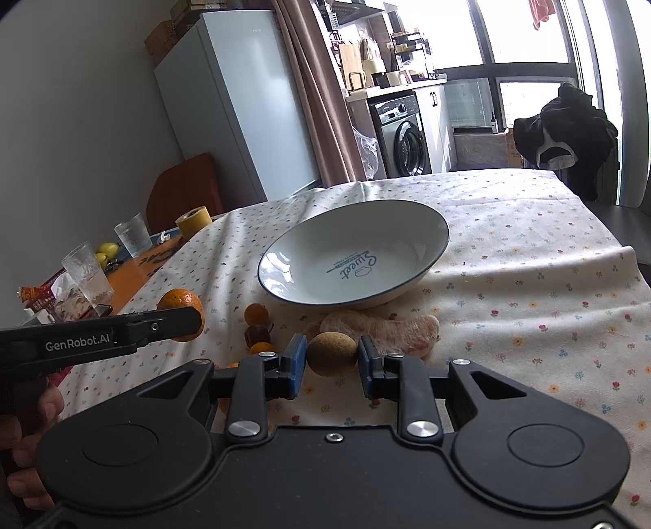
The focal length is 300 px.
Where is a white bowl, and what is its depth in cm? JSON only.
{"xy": [356, 256], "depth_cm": 35.0}
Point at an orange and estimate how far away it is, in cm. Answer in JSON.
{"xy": [177, 298], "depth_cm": 19.0}
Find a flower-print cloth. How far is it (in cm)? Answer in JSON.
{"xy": [532, 292], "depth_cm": 22.5}
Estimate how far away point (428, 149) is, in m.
2.059
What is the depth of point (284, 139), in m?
1.150
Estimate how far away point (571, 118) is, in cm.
73.8
